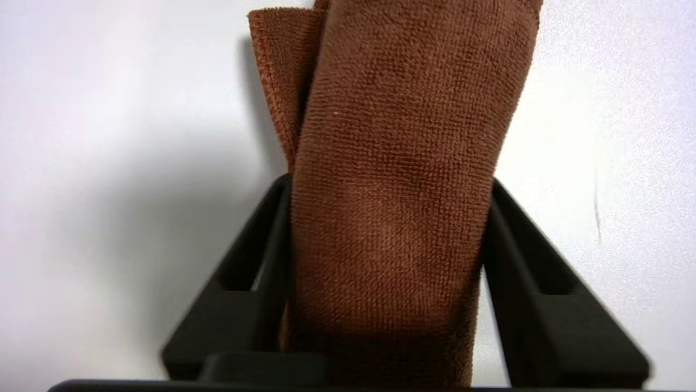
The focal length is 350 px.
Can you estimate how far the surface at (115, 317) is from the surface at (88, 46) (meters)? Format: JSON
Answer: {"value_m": 0.113}
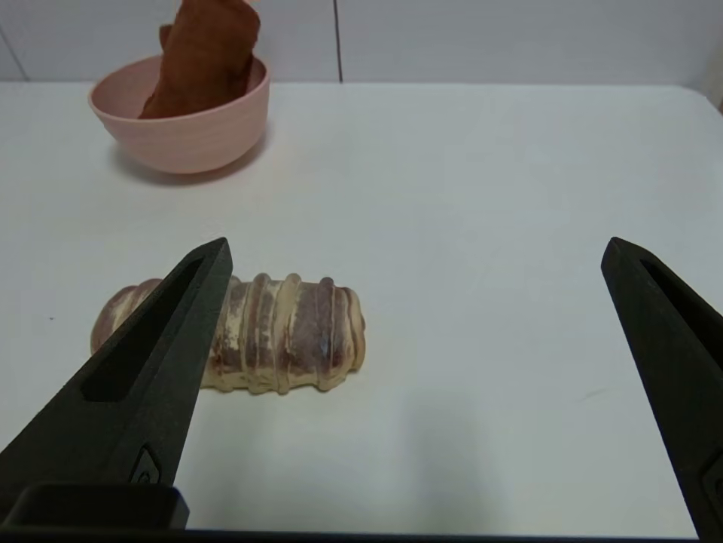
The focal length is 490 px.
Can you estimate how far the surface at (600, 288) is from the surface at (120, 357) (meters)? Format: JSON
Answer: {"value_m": 0.309}
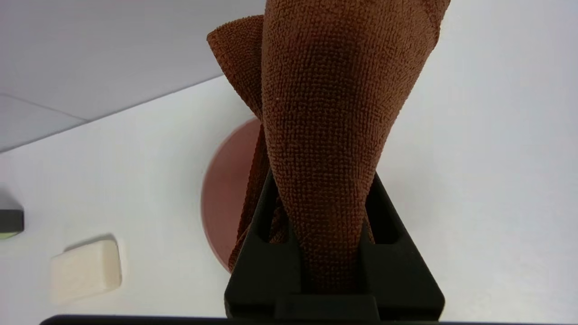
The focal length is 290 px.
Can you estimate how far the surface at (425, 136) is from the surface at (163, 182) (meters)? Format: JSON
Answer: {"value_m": 0.310}
